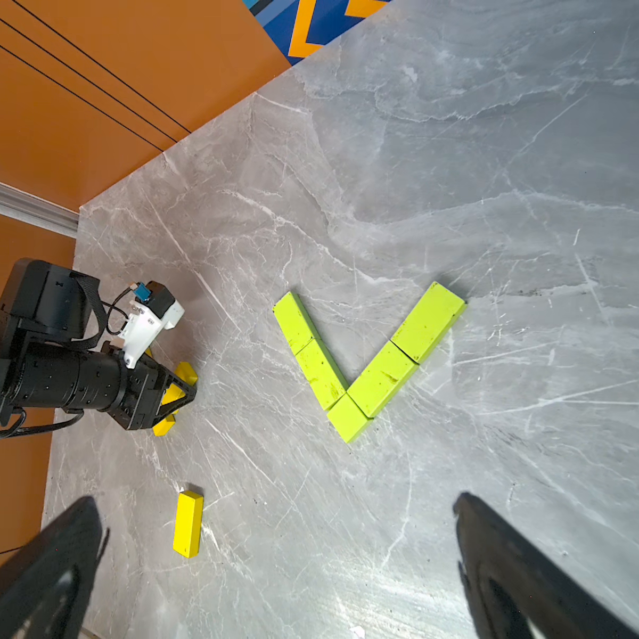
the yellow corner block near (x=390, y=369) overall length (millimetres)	60
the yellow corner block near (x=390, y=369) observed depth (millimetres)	312
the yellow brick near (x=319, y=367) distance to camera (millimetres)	356
